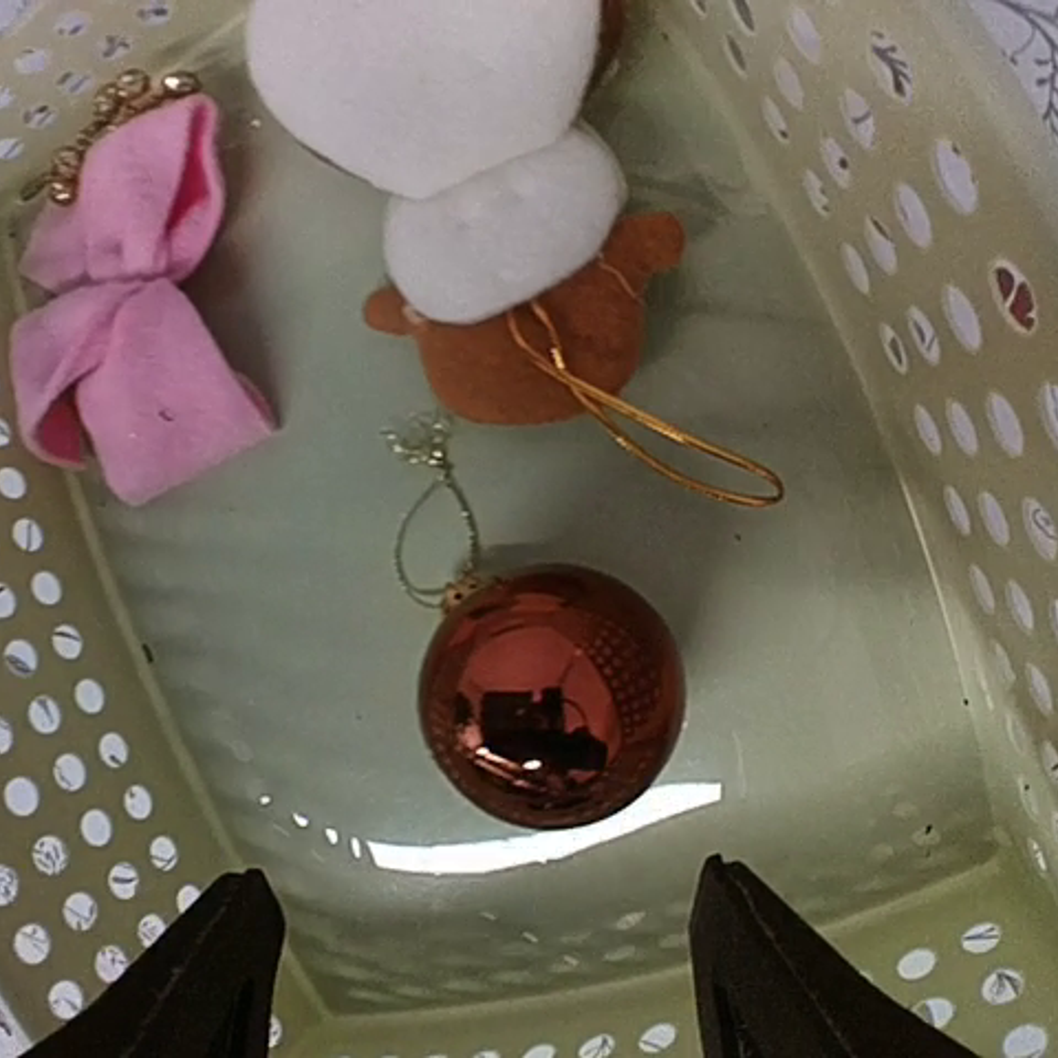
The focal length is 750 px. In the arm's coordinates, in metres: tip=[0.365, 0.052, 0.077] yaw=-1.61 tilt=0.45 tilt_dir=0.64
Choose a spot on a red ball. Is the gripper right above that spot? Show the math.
Red ball: pixel (552, 695)
Where the gripper would land: (525, 821)
Error right in the picture ≈ 0.003 m
Error up in the picture ≈ 0.021 m
Picture right, in the arm's axes = (cos(yaw), sin(yaw)) = (cos(-1.61), sin(-1.61)) = (-0.039, -0.999)
Picture up, in the arm's axes = (-sin(yaw), cos(yaw)) = (0.999, -0.039)
Move = error right × picture right + error up × picture up = 0.003 × (-0.039, -0.999) + 0.021 × (0.999, -0.039) = (0.021, -0.004) m
Goal = tip + move = (0.365, 0.052) + (0.021, -0.004) = (0.386, 0.048) m
Length of the move = √(0.021² + (-0.004)²) = 0.021 m
Lined up (within 0.02 m)? 0.021 ≥ 0.02, so no
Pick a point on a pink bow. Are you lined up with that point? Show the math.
Pink bow: pixel (117, 362)
Where the gripper would land: (525, 821)
Error right in the picture ≈ -0.091 m
Error up in the picture ≈ 0.083 m
Picture right, in the arm's axes = (cos(yaw), sin(yaw)) = (cos(-1.61), sin(-1.61)) = (-0.039, -0.999)
Picture up, in the arm's axes = (-sin(yaw), cos(yaw)) = (0.999, -0.039)
Move = error right × picture right + error up × picture up = -0.091 × (-0.039, -0.999) + 0.083 × (0.999, -0.039) = (0.086, 0.088) m
Goal = tip + move = (0.365, 0.052) + (0.086, 0.088) = (0.451, 0.140) m
Length of the move = √(0.086² + 0.088²) = 0.123 m
Lined up (within 0.02 m)? 0.123 ≥ 0.02, so no
